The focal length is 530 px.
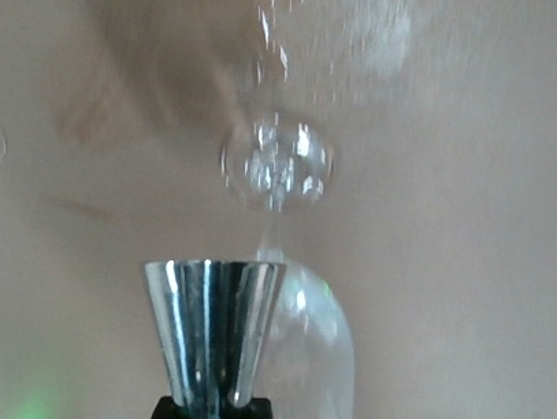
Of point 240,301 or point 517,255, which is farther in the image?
point 517,255

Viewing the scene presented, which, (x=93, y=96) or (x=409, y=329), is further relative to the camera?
(x=409, y=329)

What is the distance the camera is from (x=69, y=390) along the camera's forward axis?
1.698 feet

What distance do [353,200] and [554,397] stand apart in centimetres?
30.3

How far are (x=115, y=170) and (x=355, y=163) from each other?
150mm

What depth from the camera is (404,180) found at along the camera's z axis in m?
0.33

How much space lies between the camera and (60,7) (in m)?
0.27

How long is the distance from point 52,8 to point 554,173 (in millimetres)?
296

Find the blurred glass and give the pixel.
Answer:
(277, 164)

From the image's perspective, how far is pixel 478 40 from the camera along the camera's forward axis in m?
0.28

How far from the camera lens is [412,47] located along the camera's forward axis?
28.0cm

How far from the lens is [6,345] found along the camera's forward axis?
468 millimetres

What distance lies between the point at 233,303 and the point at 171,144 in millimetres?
208

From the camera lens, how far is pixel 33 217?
1.192ft

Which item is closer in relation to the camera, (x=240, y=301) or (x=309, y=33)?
(x=240, y=301)

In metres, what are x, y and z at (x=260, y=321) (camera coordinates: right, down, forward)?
(-0.005, 0.029, 0.138)

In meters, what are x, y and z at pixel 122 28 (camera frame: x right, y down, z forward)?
(-0.081, -0.093, 0.277)

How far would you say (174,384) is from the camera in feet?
0.45
